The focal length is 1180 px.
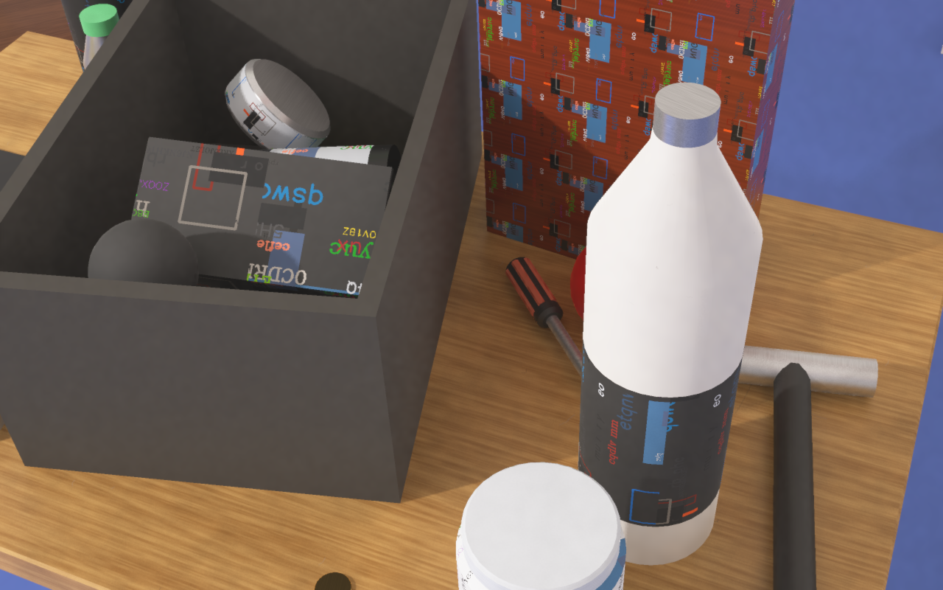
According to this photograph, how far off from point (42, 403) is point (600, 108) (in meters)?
0.42

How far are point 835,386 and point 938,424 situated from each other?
118.5 cm

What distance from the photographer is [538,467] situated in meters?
0.63

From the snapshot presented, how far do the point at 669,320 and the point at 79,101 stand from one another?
46.0 cm

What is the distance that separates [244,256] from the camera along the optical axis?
0.77m

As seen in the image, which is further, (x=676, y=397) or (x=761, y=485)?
(x=761, y=485)

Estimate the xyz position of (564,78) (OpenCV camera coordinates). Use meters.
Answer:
(0.065, -0.151, 0.824)

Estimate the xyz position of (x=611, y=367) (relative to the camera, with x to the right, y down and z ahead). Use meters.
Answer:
(0.074, 0.038, 0.625)

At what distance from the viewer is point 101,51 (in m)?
0.86

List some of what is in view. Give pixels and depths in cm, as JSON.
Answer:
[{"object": "hammer", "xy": [797, 444], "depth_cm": 76.0}, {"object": "box", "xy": [267, 214], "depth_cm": 77.8}]

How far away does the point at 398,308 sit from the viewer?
714mm

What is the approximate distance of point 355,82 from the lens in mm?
992

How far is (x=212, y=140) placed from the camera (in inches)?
41.68

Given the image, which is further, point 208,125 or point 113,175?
point 208,125

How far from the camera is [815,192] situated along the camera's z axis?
7.562 feet

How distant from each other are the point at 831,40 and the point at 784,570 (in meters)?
2.23

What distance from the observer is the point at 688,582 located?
71.8cm

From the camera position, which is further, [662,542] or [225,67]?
[225,67]
